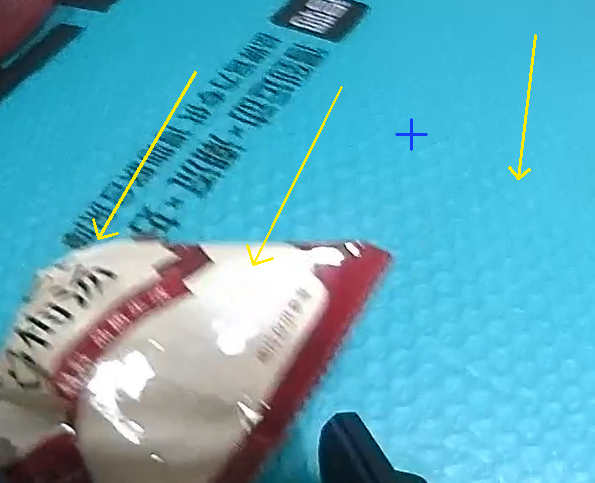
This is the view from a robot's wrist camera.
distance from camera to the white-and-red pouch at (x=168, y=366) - 10.3 centimeters
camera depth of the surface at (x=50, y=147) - 21.2 centimeters
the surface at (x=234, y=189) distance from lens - 19.5 centimeters
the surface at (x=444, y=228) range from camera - 18.2 centimeters
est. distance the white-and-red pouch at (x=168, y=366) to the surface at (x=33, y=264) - 10.3 centimeters
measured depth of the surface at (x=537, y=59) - 23.1 centimeters
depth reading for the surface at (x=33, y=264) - 17.9 centimeters
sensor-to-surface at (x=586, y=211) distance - 18.3 centimeters
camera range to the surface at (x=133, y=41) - 25.1 centimeters
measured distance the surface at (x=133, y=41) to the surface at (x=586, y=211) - 21.5 centimeters
